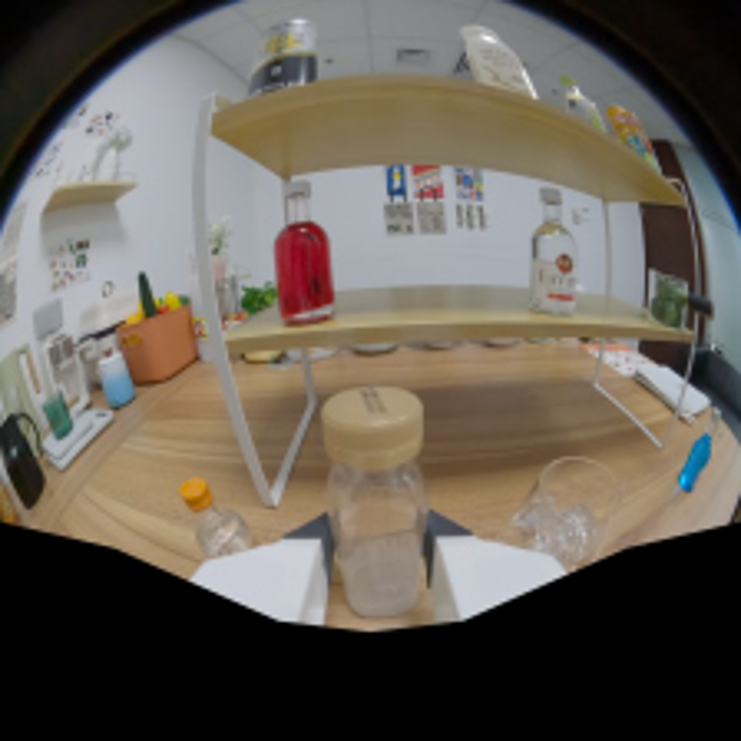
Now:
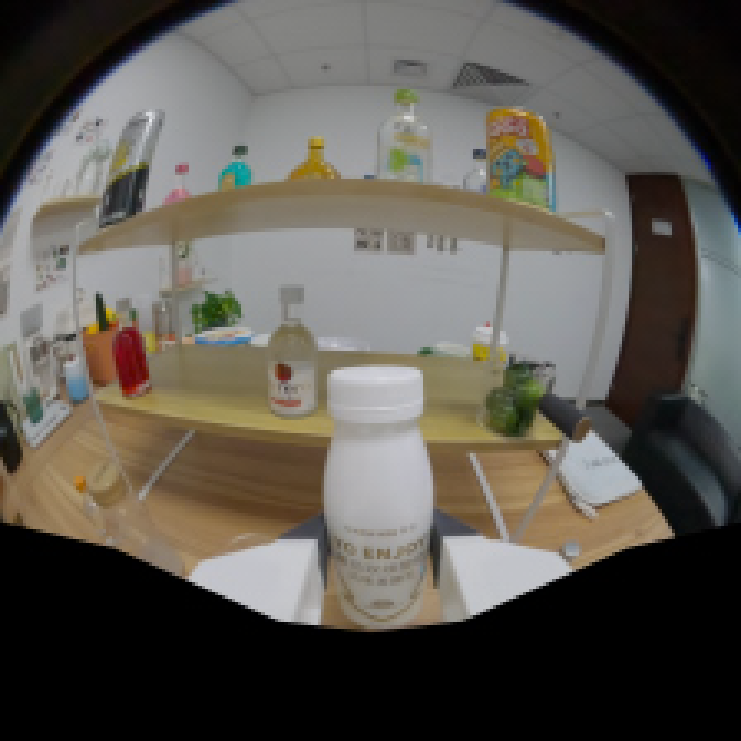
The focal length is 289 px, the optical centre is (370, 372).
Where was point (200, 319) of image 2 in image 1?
[242, 311]
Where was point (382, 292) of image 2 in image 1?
[418, 274]
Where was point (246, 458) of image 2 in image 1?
hidden
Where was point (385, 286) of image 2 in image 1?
[421, 267]
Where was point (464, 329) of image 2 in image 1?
hidden
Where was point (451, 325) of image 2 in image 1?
hidden
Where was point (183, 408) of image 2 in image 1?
[432, 318]
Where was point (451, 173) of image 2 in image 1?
hidden
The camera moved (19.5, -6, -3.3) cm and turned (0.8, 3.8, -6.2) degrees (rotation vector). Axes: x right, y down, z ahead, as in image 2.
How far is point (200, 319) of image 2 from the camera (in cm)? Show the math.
Match in image 1: (242, 311)
Lens distortion: too large to triangulate
Depth by eye ~ 128.4 cm
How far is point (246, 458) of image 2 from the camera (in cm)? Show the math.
Match in image 1: hidden, so can't triangulate
Depth by eye ~ 39.6 cm
